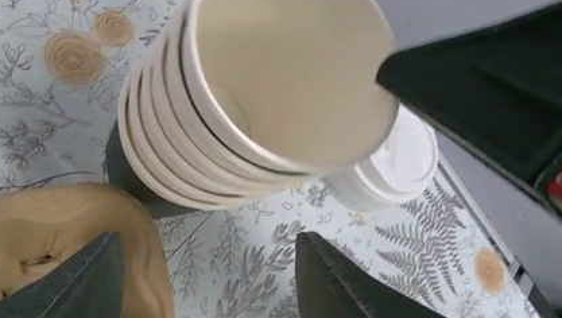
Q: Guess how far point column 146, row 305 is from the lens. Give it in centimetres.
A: 29.1 cm
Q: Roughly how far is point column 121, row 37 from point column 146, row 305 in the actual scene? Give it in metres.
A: 0.196 m
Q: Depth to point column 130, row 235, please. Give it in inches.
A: 11.8 in
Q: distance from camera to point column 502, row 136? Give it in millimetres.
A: 182 mm
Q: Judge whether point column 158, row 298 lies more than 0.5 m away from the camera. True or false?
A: false
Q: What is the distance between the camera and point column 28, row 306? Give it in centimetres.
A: 8.9 cm
